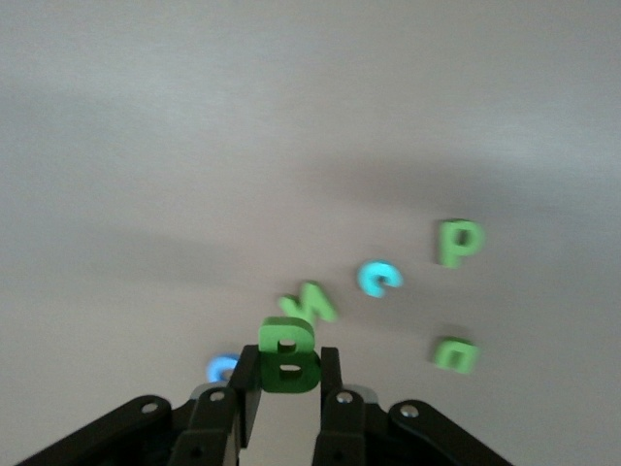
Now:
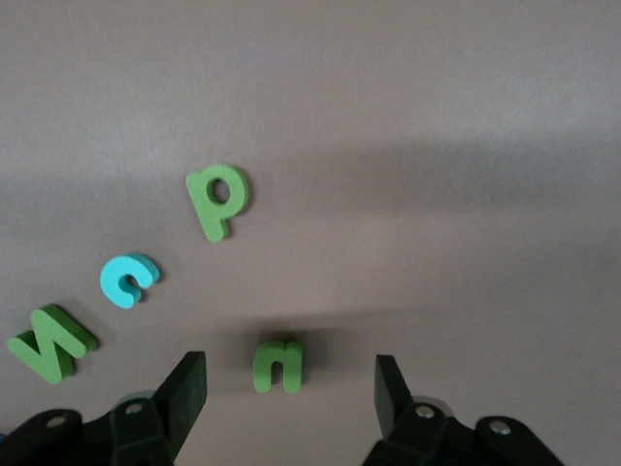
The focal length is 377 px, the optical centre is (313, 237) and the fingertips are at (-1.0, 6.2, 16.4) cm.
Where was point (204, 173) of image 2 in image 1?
[456, 224]
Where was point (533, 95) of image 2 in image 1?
out of view
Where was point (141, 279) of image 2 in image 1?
[390, 280]
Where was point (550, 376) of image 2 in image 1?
out of view
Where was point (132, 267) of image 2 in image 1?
[387, 272]
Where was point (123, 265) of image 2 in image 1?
[381, 269]
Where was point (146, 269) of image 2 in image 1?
[396, 275]
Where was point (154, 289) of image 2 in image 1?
[396, 288]
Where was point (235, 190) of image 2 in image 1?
[478, 242]
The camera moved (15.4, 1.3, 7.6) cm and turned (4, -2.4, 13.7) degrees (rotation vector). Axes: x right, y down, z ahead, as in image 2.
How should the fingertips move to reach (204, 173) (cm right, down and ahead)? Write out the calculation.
In image 1: (456, 224)
Lens distortion: small
With the camera's turn undone = (456, 224) rotated by (-4, 2.4, -13.7) degrees = (470, 214)
Parallax in x = 470 - 204 = 266 px
Pixels from centre = 470 - 313 = 157 px
Depth = (focal length · move right - pixels from centre · move ahead) / parallax = (377 · 15.4 - 157 · 7.6) / 266 = (5805.8 - 1193.2) / 266 = 4612.6 / 266 = 17.3 cm
Right of the camera = (x - centre x) · depth / focal length = (204 - 313) · 17.3 / 377 = -5.0 cm
Down from the camera = (y - centre y) · depth / focal length = (173 - 237) · 17.3 / 377 = -2.9 cm
Offset = (right, down, depth) - fingertips = (-5.0, -2.9, 17.3) - (-1.0, 6.2, 16.4) = (-4.0, -9.1, 0.9) cm
Between the fingers? no
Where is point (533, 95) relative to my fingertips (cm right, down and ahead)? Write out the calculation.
In image 1: out of view, so can't triangulate
Depth by eye ≈ 16.2 cm
Right of the camera = (x - centre x) · depth / focal length = (533 - 313) · 16.2 / 377 = 9.5 cm
Down from the camera = (y - centre y) · depth / focal length = (95 - 237) · 16.2 / 377 = -6.1 cm
Offset = (right, down, depth) - fingertips = (9.5, -6.1, 16.2) - (-1.0, 6.2, 16.4) = (10.5, -12.3, -0.2) cm
Between the fingers? no
